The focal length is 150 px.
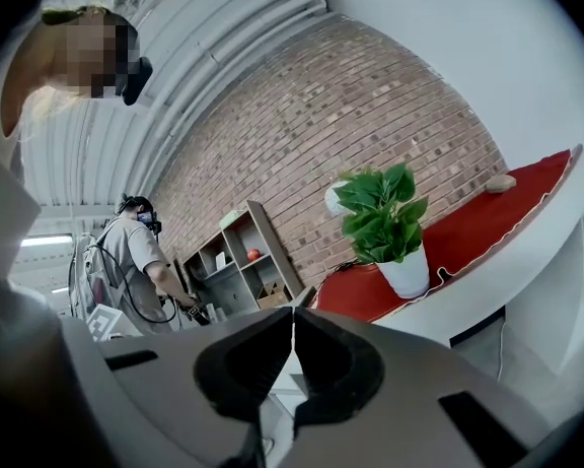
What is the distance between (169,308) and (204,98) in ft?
6.65

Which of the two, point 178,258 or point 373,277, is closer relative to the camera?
point 373,277

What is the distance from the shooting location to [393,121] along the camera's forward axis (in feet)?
1.98

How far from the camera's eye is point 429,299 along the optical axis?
8.49 inches

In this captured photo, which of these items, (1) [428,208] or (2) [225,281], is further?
(2) [225,281]

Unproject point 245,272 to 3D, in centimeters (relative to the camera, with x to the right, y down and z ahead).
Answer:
(-28.3, 23.8, 90.9)

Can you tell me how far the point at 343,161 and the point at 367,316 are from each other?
28.50 inches

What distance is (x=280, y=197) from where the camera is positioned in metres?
0.90

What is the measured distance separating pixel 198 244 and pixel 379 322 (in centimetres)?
141.1

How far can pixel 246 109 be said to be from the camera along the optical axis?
0.94 m

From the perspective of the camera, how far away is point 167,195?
4.685 ft

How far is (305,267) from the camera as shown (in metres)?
0.87

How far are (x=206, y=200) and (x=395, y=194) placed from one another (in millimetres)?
1290

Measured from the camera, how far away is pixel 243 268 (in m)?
0.87

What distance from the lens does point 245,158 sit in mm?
970

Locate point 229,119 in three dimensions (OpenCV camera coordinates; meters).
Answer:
(-0.509, -0.923, 1.009)

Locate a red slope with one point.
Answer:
(454, 250)

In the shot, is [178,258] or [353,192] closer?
[353,192]
